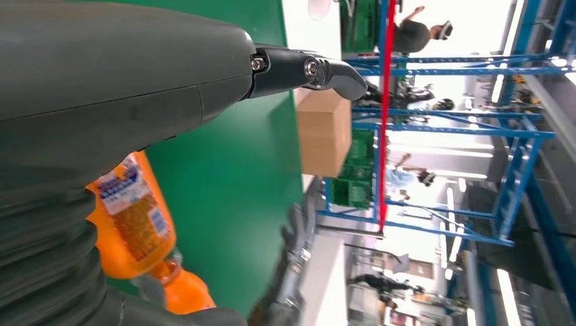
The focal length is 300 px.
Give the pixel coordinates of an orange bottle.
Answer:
[132,225]

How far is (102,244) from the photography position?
0.264 metres
